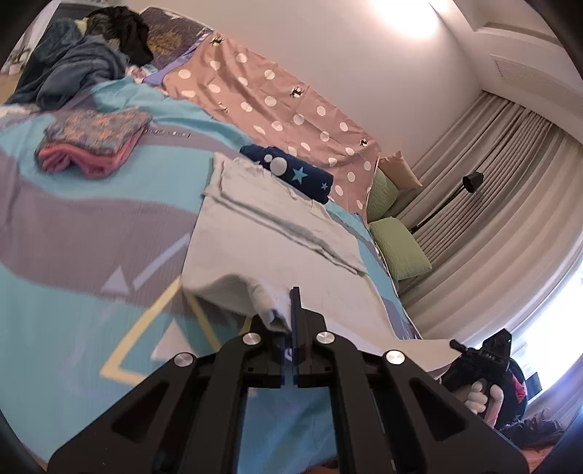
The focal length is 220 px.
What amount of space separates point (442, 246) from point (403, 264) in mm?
382

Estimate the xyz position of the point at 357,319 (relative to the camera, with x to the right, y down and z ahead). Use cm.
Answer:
(12.7, 15.1, 38.4)

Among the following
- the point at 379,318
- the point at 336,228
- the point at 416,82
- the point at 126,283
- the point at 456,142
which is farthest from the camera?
the point at 456,142

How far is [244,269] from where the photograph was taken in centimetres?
29.4

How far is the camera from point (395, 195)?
1666 millimetres

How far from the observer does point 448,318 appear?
3.692ft

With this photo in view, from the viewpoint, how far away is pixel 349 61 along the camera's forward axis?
1.13 meters

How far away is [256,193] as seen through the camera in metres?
0.46

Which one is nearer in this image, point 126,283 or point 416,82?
point 126,283

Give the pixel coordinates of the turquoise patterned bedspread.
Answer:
(73,255)

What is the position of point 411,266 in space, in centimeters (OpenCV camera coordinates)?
(74.8, 17.7, 123.1)

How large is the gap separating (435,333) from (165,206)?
1.58m

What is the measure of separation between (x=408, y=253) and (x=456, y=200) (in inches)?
23.52

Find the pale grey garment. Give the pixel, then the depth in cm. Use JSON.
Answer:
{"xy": [262, 233], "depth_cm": 38.4}

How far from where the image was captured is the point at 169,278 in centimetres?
21.3

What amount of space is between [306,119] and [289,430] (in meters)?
1.38

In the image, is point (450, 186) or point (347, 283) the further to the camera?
point (450, 186)

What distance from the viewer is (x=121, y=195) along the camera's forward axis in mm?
269

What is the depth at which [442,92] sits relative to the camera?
4.228 ft
